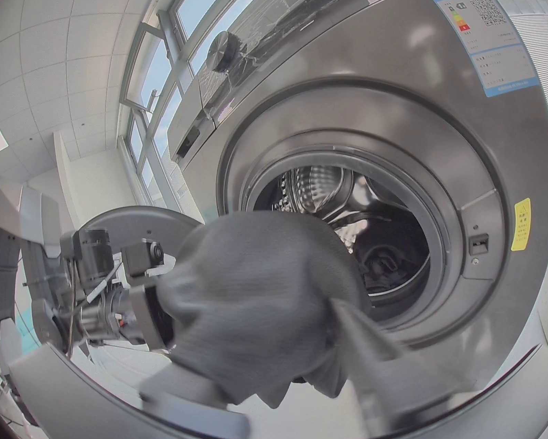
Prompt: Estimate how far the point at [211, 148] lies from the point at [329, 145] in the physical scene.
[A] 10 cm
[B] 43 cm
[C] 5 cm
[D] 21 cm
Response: D

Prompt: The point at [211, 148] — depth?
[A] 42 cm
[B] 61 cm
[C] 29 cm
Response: C

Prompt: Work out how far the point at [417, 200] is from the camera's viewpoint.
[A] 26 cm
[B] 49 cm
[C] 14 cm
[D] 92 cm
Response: C

